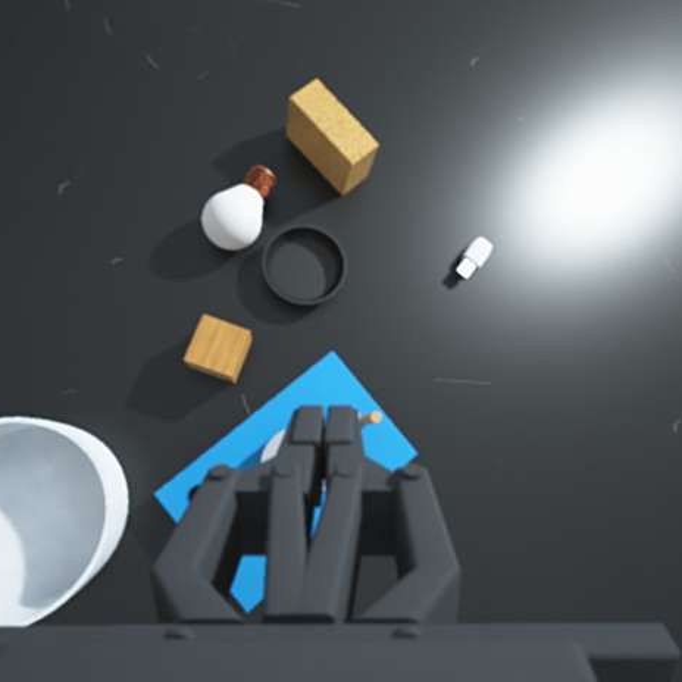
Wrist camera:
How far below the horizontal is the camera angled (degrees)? 76 deg.
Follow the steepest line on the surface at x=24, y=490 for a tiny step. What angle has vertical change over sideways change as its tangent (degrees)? 0 deg.
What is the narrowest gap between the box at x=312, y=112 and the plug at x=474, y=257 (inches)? 3.3 inches.
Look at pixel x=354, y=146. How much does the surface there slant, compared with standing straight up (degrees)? 90 deg.
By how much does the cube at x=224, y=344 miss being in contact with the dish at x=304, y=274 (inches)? 1.2 inches.
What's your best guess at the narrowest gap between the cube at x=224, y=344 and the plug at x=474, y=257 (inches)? 5.6 inches.
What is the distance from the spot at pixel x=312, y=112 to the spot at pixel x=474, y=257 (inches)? 5.4 inches.
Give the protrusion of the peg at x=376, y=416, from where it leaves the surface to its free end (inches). 1.3 inches.
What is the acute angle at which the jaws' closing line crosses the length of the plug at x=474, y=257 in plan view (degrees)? 53 deg.
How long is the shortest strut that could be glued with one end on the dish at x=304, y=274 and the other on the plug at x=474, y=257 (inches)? 3.0 inches.
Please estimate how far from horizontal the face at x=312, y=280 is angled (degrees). 0 deg.
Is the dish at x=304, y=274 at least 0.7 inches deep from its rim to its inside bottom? No.
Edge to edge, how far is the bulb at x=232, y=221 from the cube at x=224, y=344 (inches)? 1.8 inches.
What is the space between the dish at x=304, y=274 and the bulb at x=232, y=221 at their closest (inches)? 0.3 inches.
